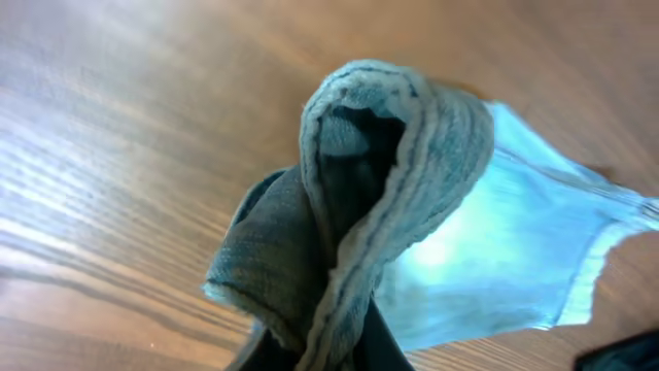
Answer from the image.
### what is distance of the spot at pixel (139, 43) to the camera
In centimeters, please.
21.0 centimeters

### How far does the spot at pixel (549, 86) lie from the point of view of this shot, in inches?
11.8 inches

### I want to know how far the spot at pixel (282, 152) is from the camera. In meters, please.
0.260 meters

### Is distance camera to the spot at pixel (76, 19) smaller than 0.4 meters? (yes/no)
yes

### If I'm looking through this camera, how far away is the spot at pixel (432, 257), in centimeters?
33.5 centimeters

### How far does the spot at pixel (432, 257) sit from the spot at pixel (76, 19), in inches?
13.2 inches

